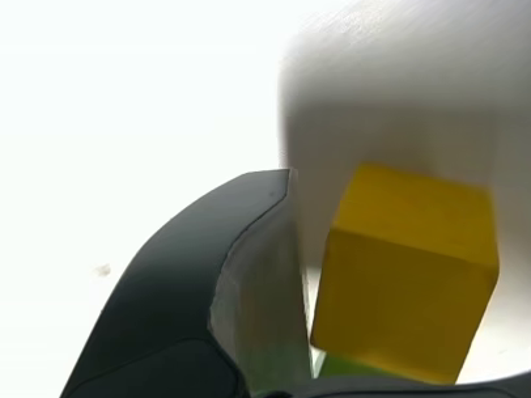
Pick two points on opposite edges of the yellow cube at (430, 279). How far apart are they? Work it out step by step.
Actual span: about 3.7 cm
Edges: (324, 256), (491, 293)
Span in the image = sqrt((491 - 324)^2 + (293 - 256)^2) = 171 px
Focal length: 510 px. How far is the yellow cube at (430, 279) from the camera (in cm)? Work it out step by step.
Distance from the camera = focal length * actual span / span in the image = 510 * 3.7 / 171 = 11.0 cm
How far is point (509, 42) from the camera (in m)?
0.13
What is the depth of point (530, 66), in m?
0.13
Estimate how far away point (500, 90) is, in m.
0.13
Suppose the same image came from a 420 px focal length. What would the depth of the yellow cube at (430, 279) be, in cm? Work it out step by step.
Distance from the camera = focal length * actual span / span in the image = 420 * 3.7 / 171 = 9.1 cm
